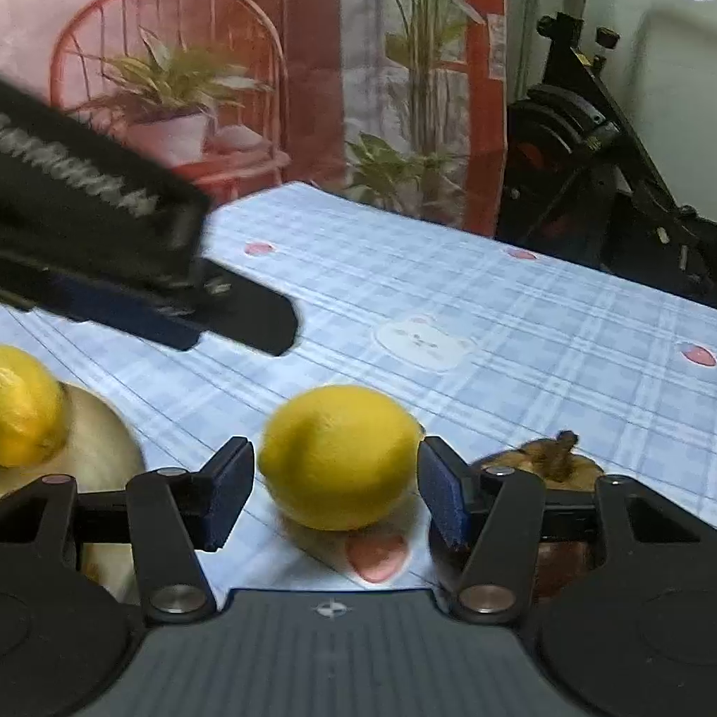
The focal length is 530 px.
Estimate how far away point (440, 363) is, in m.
0.29
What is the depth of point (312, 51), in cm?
84.5
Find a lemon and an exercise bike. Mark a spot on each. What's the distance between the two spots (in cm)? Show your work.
Lemon: pixel (337, 458), depth: about 17.0 cm
Exercise bike: pixel (572, 144), depth: about 99.0 cm
Difference across the image: about 65.6 cm
Depth difference = 99.0 - 17.0 = 82.0 cm
Straight-line distance = sqrt(difference across the image^2 + depth difference^2) = sqrt(65.6^2 + 82.0^2) = 105.0 cm
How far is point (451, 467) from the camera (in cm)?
11.1
